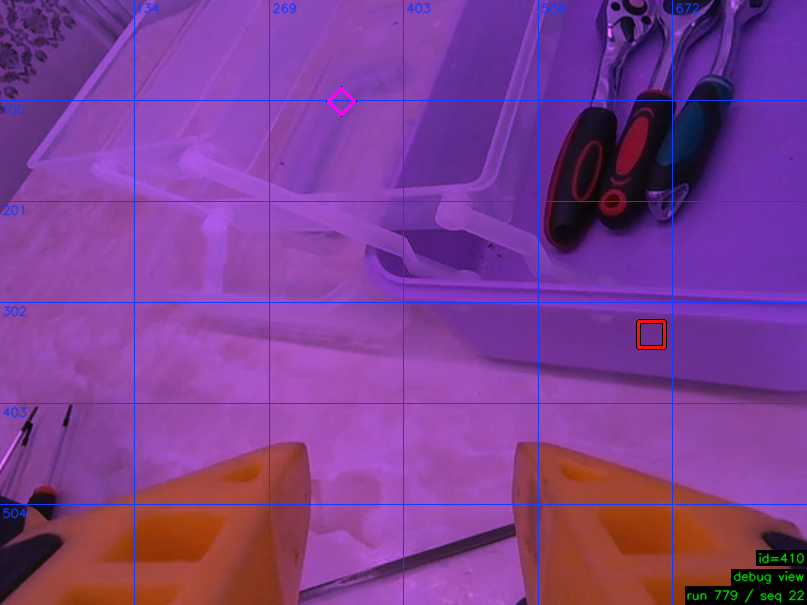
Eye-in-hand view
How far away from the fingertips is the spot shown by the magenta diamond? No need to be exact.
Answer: approx. 343 mm
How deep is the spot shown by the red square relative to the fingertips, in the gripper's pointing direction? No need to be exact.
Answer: approx. 75 mm
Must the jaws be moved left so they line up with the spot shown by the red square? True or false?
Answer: false
